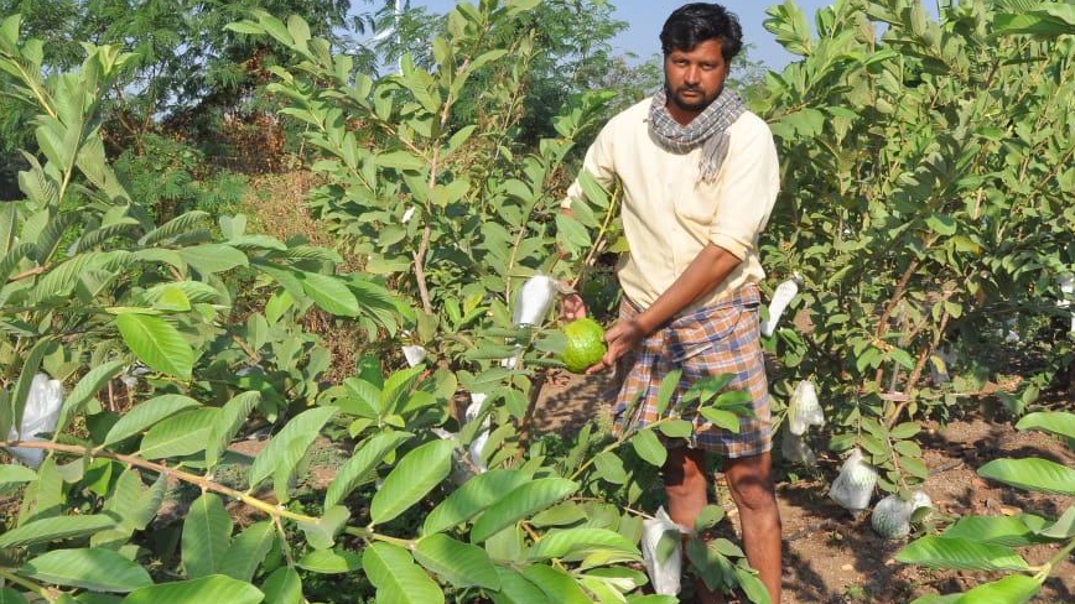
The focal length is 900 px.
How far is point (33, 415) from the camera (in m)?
1.381
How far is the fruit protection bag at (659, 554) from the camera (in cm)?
199.9
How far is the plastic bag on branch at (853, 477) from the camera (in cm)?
284.8
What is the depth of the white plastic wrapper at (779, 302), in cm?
252.7
